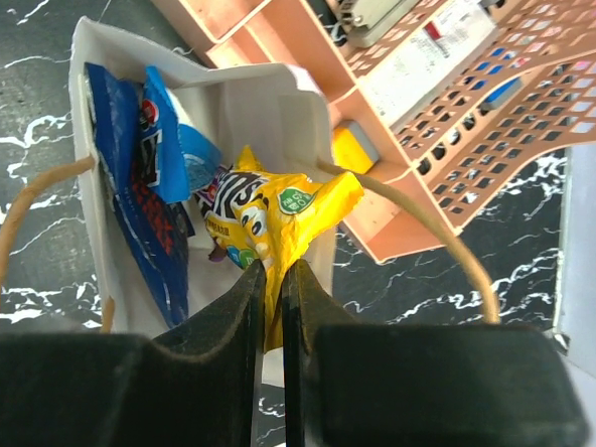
Of pixel column 229, row 33 and pixel column 457, row 322, the shallower in depth is pixel column 229, row 33.
From pixel column 229, row 33 to pixel column 457, row 322 it is 44 cm.
Comparing how far pixel column 533, row 108 and pixel column 304, row 82 are from the camera, the nearer is pixel column 304, row 82.
The actual distance between pixel column 304, row 82 and pixel column 407, row 269 is close to 35 cm.
Pixel column 33, row 298 and pixel column 139, row 82 differ in depth, and the closer of them is pixel column 139, row 82.
Relative to the camera, pixel column 407, row 269 sits at a depth of 45 cm.
